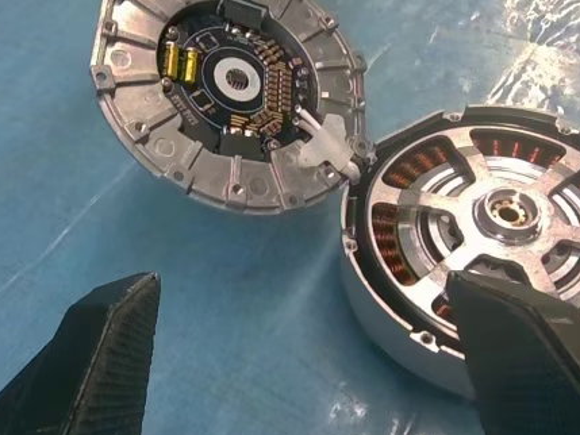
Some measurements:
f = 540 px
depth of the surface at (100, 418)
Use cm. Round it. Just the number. 7
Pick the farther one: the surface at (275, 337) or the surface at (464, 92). surface at (464, 92)
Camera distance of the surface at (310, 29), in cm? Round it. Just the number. 18
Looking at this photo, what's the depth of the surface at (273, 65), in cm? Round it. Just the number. 18
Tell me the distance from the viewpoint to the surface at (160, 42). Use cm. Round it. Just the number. 16
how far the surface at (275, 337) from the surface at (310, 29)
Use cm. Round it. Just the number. 11
